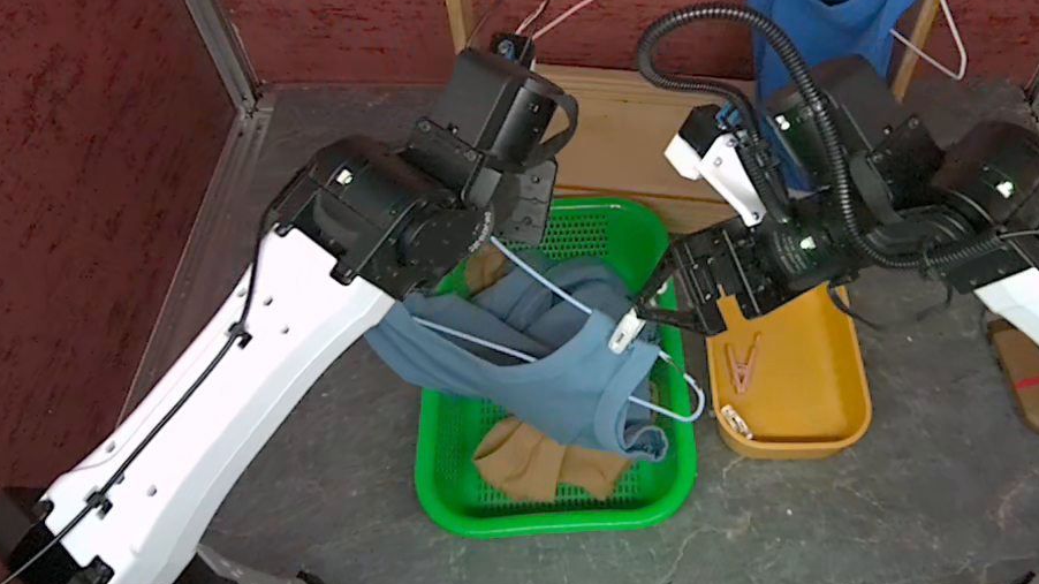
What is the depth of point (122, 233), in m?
0.948
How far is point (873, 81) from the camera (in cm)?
48.4
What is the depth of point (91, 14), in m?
0.903
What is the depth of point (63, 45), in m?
0.855
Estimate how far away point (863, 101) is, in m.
0.471
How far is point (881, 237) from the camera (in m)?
0.457
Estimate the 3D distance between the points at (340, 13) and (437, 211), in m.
0.801
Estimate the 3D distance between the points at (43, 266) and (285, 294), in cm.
56.4
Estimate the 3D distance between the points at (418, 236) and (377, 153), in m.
0.058
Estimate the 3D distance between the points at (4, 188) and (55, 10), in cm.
18.9
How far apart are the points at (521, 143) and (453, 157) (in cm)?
4.3
